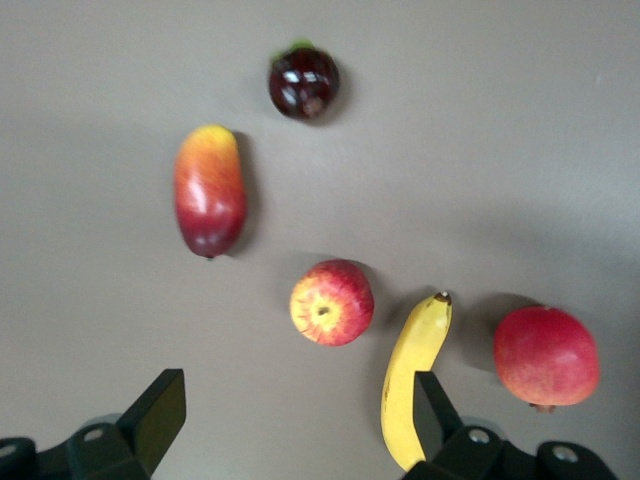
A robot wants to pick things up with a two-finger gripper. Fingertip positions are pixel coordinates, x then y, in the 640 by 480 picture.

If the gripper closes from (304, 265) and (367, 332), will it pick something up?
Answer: Yes

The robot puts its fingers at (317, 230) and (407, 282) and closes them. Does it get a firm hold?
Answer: No

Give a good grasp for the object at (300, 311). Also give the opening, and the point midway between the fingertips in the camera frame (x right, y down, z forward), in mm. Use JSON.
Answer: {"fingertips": [[292, 273], [379, 326]], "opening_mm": 90, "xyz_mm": [11, 49, 345]}

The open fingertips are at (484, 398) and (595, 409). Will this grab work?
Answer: No

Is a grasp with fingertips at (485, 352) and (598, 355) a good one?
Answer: Yes

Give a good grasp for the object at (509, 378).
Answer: [[481, 353], [602, 350]]

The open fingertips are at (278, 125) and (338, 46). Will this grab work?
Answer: Yes

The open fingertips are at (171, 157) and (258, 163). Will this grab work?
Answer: Yes

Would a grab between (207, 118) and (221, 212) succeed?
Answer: No

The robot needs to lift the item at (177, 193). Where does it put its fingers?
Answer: [[173, 164], [257, 172]]

